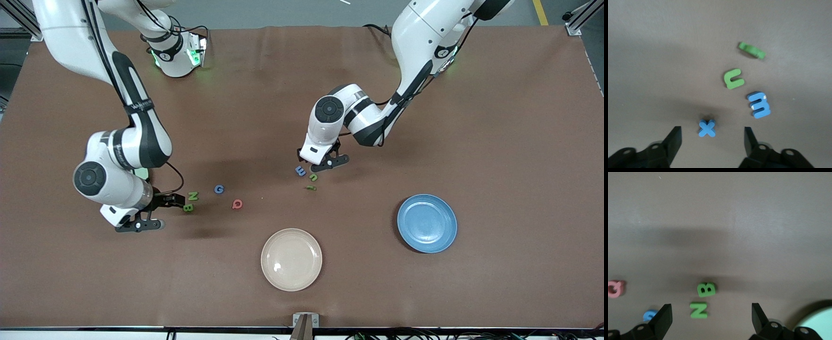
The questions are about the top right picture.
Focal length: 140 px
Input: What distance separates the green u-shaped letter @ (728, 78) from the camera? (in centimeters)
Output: 17.7 centimeters
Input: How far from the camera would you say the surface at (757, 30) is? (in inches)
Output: 6.8 inches
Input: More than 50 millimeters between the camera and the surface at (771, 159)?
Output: yes
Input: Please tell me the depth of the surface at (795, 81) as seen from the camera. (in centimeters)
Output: 19.0 centimeters
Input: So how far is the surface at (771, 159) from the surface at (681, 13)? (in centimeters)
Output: 18.0 centimeters
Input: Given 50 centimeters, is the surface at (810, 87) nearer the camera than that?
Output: yes
